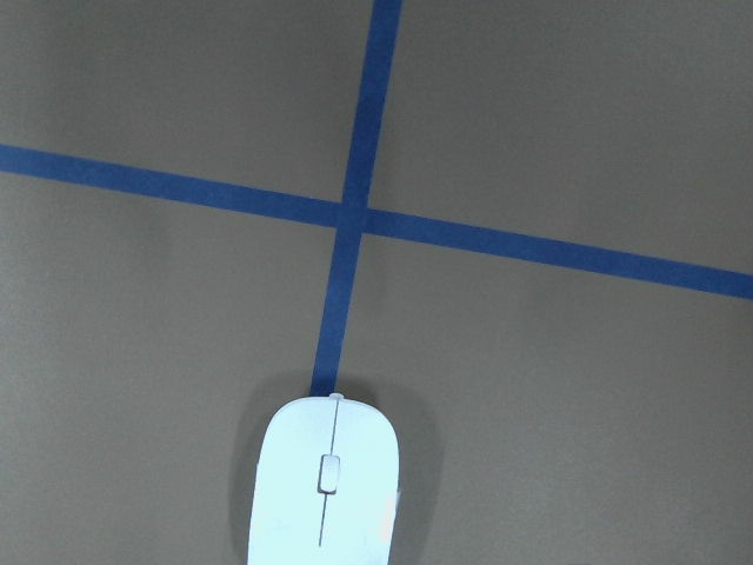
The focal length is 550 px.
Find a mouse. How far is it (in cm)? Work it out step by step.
Location: (325, 487)
Edge pixels: (255, 479), (398, 479)
Apparent size = 398 - 255 = 143 px
Actual size ≈ 5.6 cm
Depth = focal length · actual size / apparent size = 550 · 5.6 / 143 = 21.5 cm
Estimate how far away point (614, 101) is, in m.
0.202
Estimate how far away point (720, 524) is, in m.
0.243
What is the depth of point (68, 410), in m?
0.227
